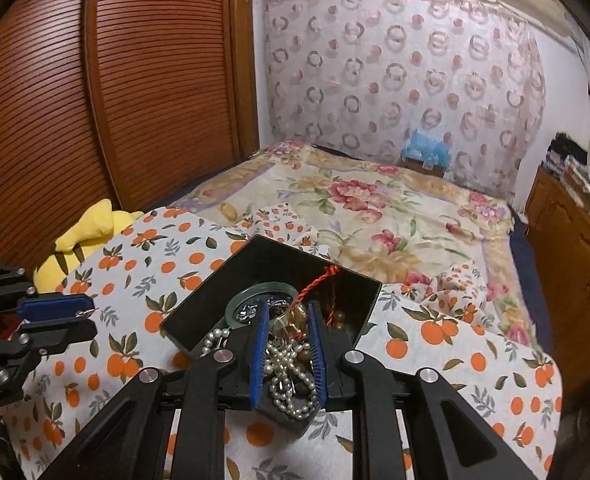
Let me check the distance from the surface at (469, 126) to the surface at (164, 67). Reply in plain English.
About 192.2 cm apart.
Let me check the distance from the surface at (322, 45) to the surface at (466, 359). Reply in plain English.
About 211.0 cm apart.
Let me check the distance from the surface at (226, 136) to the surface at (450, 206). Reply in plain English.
About 114.7 cm apart.
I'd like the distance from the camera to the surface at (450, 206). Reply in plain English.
Maybe 94.2 cm.
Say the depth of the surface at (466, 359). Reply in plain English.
Estimated at 17.3 cm.
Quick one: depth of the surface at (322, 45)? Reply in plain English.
Roughly 148.1 cm.
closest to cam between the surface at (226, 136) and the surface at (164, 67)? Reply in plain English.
the surface at (164, 67)
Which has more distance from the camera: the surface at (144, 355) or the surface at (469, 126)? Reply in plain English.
The surface at (469, 126), by depth.
